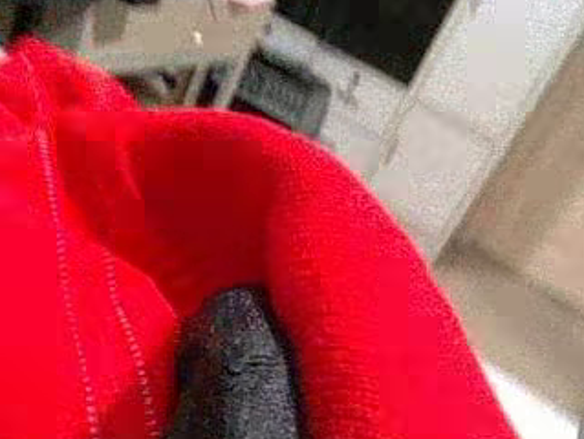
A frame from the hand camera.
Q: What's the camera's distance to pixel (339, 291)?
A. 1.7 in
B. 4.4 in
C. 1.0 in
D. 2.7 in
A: D.
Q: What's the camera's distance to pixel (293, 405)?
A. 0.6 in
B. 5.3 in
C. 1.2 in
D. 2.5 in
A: D.
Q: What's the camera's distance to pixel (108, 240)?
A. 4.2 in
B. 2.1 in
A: A.
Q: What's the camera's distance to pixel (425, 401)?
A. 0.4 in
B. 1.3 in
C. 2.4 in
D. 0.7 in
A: C.
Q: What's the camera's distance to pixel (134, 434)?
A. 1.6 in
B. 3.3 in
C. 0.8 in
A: B.
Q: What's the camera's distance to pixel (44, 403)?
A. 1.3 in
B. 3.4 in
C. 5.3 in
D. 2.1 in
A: B.
